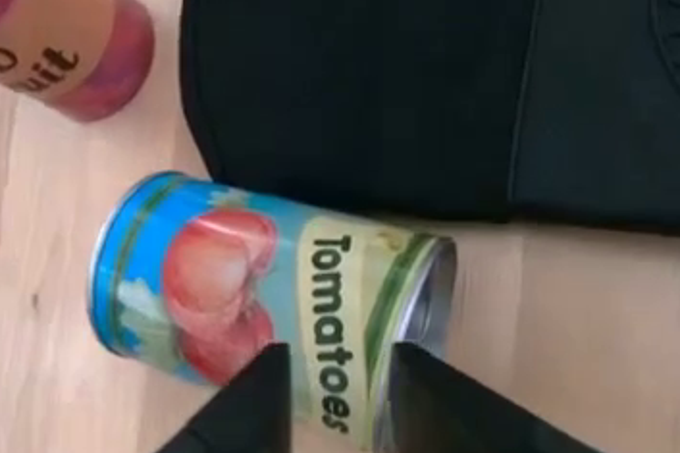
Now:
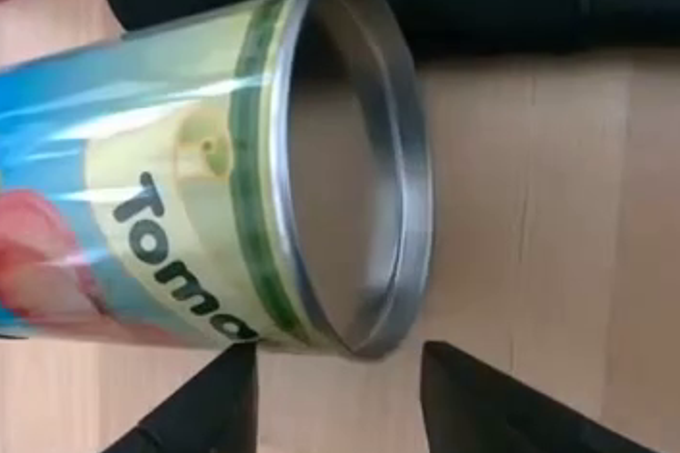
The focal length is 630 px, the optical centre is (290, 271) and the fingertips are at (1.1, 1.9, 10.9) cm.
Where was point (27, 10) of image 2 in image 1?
[108, 132]
